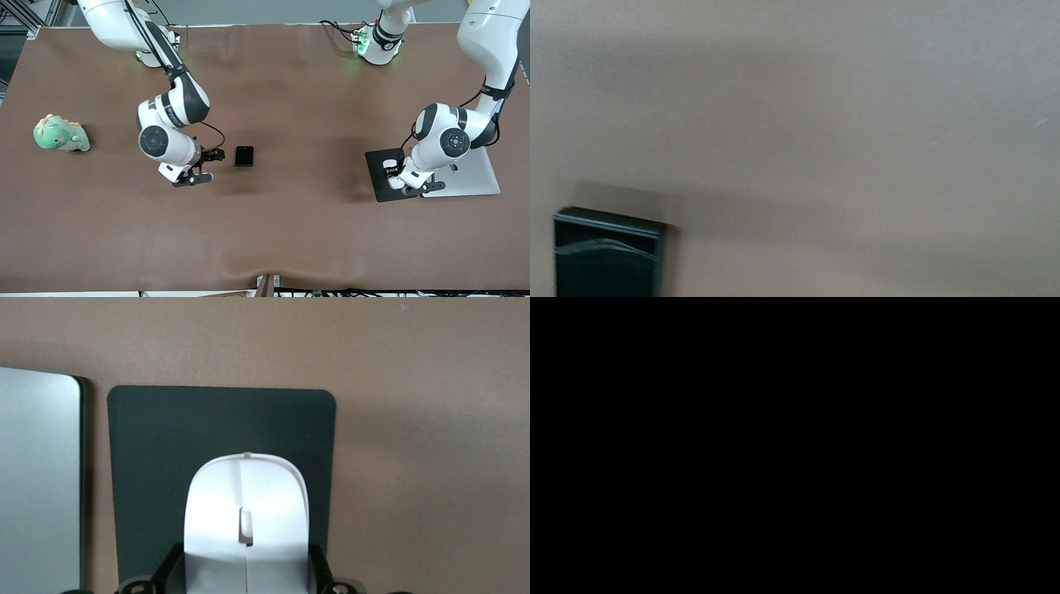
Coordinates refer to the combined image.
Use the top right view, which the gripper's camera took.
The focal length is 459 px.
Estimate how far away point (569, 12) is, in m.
0.269
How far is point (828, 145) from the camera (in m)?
0.270
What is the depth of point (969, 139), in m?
0.258
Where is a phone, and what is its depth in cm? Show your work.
Position in the image: (608, 274)
Edge pixels: (554, 265), (661, 281)
Size in the image = √((661 − 554)² + (281 − 265)²) = 108 px
Real size ≈ 7.2 cm
Distance = focal length × real size ÷ size in the image = 459 × 7.2 ÷ 108 = 30.6 cm
